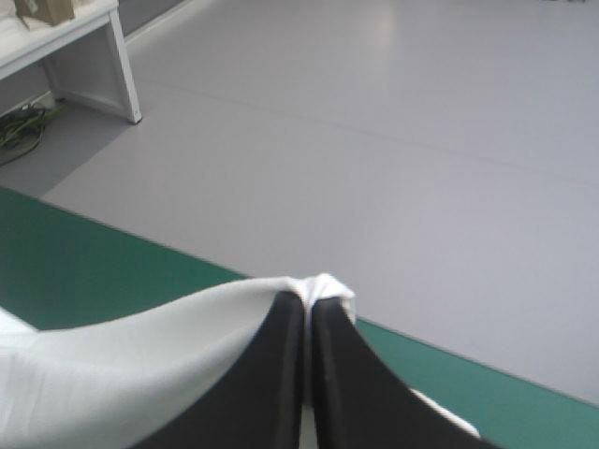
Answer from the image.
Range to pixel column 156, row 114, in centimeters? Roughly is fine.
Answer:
About 253 centimeters.
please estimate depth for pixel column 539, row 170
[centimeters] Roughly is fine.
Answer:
About 213 centimeters.
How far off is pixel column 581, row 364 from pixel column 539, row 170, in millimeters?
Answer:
About 993 millimeters.
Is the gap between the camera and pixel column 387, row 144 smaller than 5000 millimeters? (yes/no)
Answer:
Yes.
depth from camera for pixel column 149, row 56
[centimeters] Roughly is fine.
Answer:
About 303 centimeters.
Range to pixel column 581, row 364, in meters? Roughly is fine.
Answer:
About 1.41 meters.
